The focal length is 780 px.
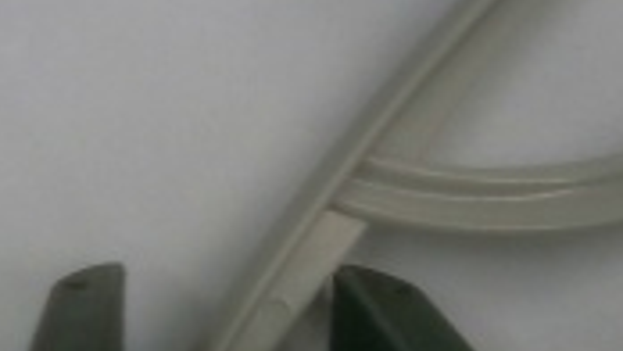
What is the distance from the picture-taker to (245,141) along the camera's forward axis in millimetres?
119

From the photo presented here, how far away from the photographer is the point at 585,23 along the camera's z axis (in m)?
0.132

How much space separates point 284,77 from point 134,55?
23mm

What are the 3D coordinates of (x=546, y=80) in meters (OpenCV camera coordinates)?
(0.034, -0.014, 0.129)

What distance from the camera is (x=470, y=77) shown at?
12.6 centimetres

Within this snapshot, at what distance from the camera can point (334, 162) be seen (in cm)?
11.7

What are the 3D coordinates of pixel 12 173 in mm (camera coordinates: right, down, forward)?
(-45, -1, 112)

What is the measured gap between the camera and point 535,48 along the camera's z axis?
13.0 cm

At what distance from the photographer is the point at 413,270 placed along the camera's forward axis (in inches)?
4.61

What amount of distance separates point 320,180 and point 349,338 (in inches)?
1.29

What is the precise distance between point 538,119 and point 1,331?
8.6 centimetres

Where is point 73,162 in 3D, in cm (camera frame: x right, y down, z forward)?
(-3.6, -0.2, 11.4)

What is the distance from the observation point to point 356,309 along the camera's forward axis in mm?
86

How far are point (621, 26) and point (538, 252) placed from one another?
3.8 cm

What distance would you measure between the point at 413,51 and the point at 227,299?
0.047 meters

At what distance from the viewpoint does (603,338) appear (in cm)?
12.0

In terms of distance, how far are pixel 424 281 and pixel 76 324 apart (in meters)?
0.057

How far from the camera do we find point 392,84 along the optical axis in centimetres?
12.3
